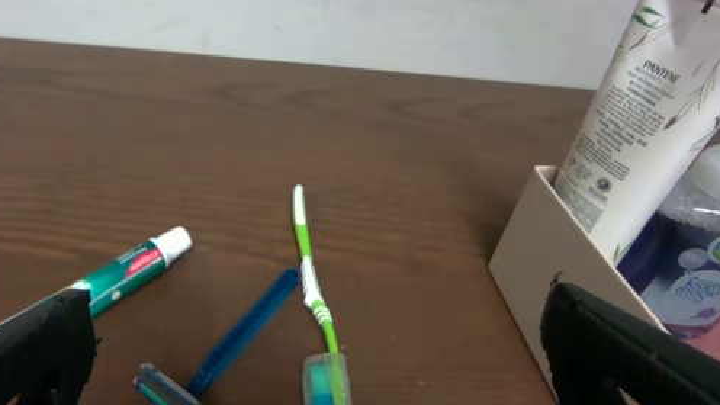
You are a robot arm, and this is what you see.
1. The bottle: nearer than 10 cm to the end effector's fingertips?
No
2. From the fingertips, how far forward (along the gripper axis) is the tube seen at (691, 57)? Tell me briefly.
Something like 14.1 cm.
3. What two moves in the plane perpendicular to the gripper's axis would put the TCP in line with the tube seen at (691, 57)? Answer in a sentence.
Move the gripper 17.7 cm right and 1.4 cm up.
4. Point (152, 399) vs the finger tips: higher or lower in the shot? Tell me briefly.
Point (152, 399) is lower in the shot.
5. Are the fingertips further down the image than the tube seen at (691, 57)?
Yes.
